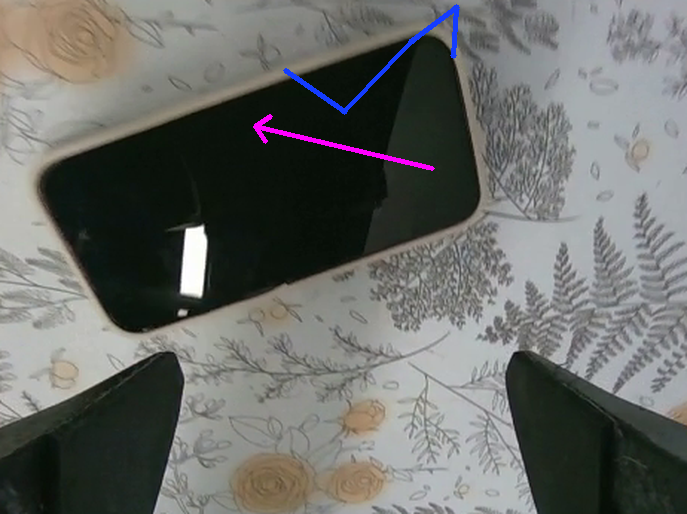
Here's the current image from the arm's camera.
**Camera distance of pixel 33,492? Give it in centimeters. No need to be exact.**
8

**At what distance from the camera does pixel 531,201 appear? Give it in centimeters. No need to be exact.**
23

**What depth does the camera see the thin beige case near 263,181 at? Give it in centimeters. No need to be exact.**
20

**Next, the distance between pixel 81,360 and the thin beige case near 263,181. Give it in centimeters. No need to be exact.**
11

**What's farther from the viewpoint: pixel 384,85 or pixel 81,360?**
pixel 81,360

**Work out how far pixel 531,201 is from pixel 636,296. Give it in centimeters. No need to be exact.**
7

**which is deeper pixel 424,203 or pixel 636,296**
pixel 636,296

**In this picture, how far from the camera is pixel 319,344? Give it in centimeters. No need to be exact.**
24

